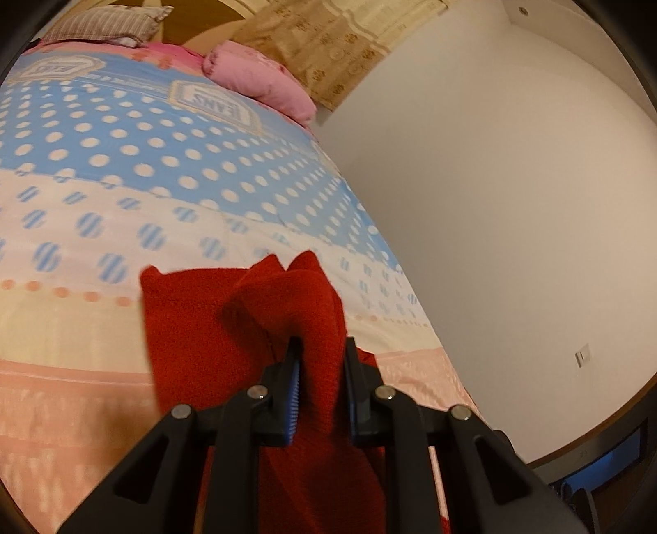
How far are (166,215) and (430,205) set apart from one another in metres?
1.251

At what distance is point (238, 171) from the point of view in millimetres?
408

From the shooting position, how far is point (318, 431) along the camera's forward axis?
0.084m

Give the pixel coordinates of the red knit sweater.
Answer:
(205, 328)

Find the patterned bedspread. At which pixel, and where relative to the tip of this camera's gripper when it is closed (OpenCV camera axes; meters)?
[123, 184], offset (-0.239, -0.150, 0.086)

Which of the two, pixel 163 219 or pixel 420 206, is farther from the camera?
pixel 420 206

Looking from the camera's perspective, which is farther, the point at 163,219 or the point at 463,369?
the point at 463,369

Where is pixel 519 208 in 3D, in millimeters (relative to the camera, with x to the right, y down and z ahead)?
(931, -333, 857)

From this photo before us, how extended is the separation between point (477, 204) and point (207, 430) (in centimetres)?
130.8

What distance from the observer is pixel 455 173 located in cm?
107.0

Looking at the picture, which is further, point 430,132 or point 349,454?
point 430,132

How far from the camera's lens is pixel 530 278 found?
84.0 centimetres

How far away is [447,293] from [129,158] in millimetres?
1289

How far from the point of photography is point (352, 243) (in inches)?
20.94

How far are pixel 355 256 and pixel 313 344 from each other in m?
0.413

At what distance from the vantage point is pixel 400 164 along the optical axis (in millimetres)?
1283

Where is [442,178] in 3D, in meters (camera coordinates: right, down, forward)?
(0.641, -0.527, 1.120)

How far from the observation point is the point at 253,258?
29.7cm

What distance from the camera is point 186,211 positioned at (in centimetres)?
26.2
